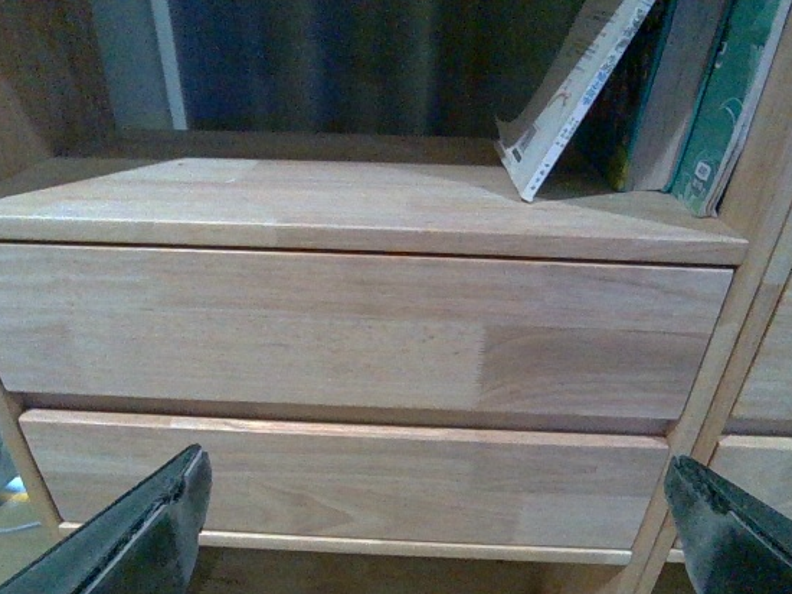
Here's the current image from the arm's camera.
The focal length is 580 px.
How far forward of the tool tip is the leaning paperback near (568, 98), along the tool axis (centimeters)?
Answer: about 39.0 cm
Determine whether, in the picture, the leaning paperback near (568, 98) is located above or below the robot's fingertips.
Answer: above
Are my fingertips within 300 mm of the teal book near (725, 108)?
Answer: no
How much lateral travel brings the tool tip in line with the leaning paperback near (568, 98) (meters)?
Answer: right 0.129 m
